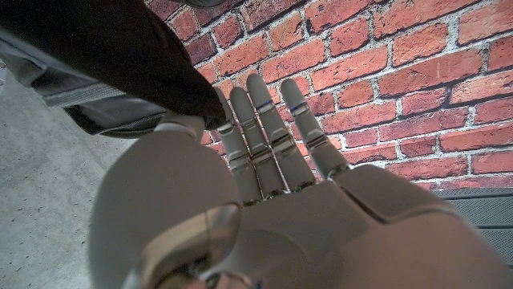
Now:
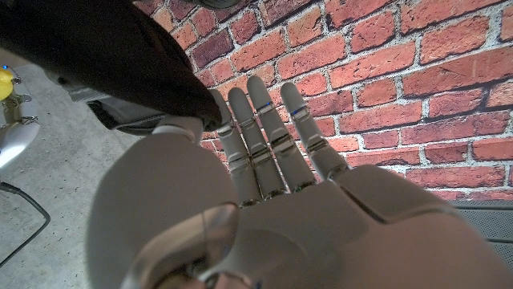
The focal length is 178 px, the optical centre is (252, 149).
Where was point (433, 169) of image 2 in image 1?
[408, 163]
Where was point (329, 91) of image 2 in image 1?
[312, 93]
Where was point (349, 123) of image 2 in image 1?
[331, 123]
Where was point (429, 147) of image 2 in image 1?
[403, 142]
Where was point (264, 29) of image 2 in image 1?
[247, 33]
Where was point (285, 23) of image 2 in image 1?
[267, 28]
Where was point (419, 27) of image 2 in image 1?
[390, 33]
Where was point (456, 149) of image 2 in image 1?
[426, 143]
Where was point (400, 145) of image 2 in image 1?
[378, 142]
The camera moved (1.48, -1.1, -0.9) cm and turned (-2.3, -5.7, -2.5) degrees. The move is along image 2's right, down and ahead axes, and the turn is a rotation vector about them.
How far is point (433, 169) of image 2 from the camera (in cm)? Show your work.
Match in image 1: (408, 163)
Lens distortion: small
Corrected for the turn = (408, 163) rotated by (2.3, 5.7, 2.5) degrees = (441, 165)
Shift in x = 441 - 433 = 8 px, too small to triangulate
Depth ~ 51.4 cm
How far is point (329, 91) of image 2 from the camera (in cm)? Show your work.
Match in image 1: (312, 93)
Lens distortion: small
Corrected for the turn = (312, 93) rotated by (2.3, 5.7, 2.5) degrees = (336, 86)
Shift in x = 336 - 329 = 7 px, too small to triangulate
Depth ~ 52.6 cm
